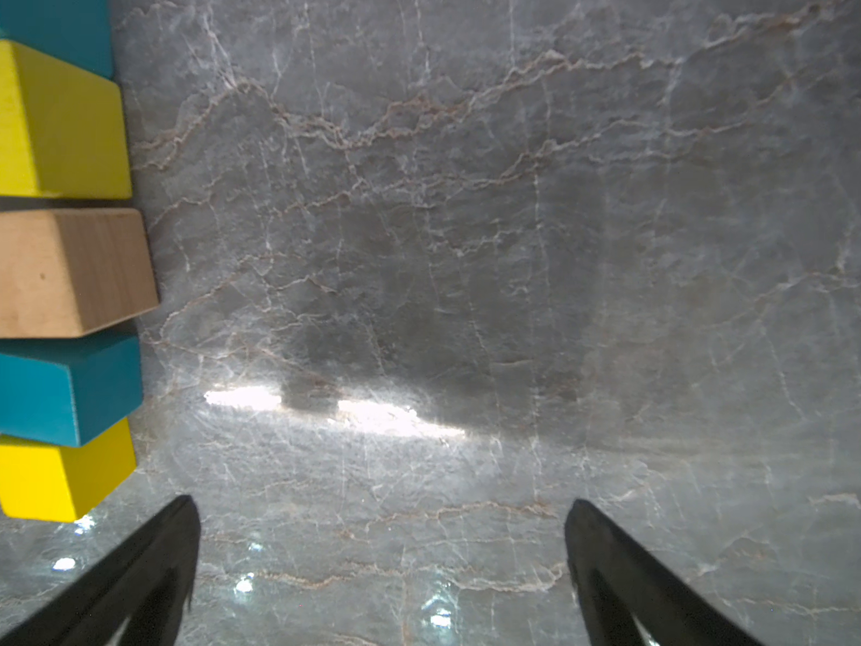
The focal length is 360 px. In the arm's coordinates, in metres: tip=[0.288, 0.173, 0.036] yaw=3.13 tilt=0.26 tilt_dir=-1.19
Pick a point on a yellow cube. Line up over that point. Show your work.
Yellow cube: pixel (54, 481)
Spot straight below the gripper: (387, 455)
Error right in the image ≈ -0.099 m
Error up in the image ≈ 0.000 m
Image right, in the arm's axes = (cos(yaw), sin(yaw)) = (cos(3.13), sin(3.13)) = (-1.000, 0.012)
Image up, in the arm's axes = (-sin(yaw), cos(yaw)) = (-0.012, -1.000)
Move = error right · image right + error up · image up = -0.099 · (-1.000, 0.012) + 0.000 · (-0.012, -1.000) = (0.099, -0.001) m
New position = tip + move = (0.288, 0.173) + (0.099, -0.001) = (0.387, 0.172) m
Length of the move = √(0.099² + (-0.001)²) = 0.099 m
Lined up to begin with (within 0.02 m)? 0.099 ≥ 0.02, so no
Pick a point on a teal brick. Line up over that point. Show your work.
Teal brick: pixel (50, 391)
Spot straight below the gripper: (387, 455)
Error right in the image ≈ -0.090 m
Error up in the image ≈ 0.028 m
Image right, in the arm's axes = (cos(yaw), sin(yaw)) = (cos(3.13), sin(3.13)) = (-1.000, 0.012)
Image up, in the arm's axes = (-sin(yaw), cos(yaw)) = (-0.012, -1.000)
Move = error right · image right + error up · image up = -0.090 · (-1.000, 0.012) + 0.028 · (-0.012, -1.000) = (0.090, -0.029) m
New position = tip + move = (0.288, 0.173) + (0.090, -0.029) = (0.378, 0.144) m
Length of the move = √(0.090² + (-0.029)²) = 0.095 m
Lined up to begin with (within 0.02 m)? 0.095 ≥ 0.02, so no
